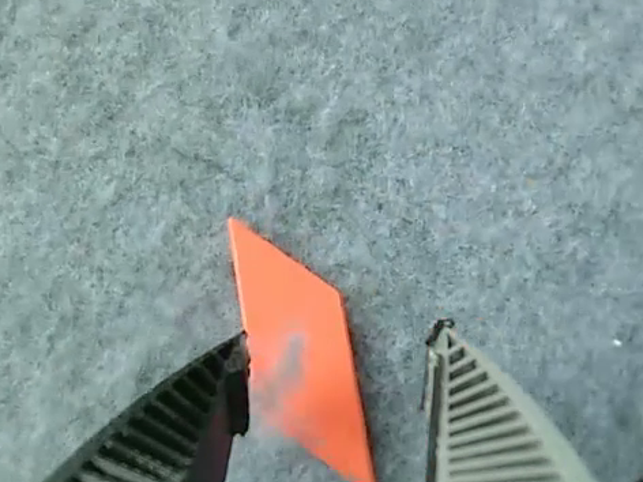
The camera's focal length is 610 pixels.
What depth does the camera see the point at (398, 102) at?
Estimated at 6.8 inches.
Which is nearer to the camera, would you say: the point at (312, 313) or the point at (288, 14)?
It's the point at (312, 313).
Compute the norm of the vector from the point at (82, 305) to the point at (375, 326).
Roughly 3.0 inches.
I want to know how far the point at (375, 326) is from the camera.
About 6.3 inches.
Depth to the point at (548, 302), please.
6.4 inches.
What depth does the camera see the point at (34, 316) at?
I'd estimate 6.2 inches.
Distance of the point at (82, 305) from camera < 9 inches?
Yes
